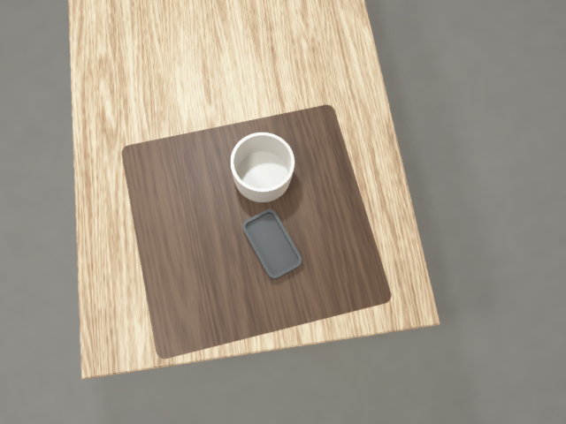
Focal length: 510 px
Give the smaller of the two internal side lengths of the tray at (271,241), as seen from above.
About 4.8 cm.
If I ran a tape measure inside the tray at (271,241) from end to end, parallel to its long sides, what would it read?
About 9.1 cm.
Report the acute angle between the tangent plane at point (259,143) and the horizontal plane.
About 88°.
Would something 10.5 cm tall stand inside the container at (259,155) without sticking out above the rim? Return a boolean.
False
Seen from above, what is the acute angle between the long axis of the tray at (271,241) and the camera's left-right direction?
About 61°.
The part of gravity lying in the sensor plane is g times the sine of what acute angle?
About 17°.
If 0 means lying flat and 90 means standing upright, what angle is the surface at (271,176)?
About 0°.
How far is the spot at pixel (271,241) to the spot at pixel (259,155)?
About 14.3 cm.
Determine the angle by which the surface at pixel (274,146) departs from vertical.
About 2°.
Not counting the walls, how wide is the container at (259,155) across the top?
About 8.6 cm.
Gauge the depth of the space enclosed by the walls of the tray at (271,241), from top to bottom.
About 0.8 cm.
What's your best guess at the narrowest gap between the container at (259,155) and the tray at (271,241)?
About 1.5 cm.
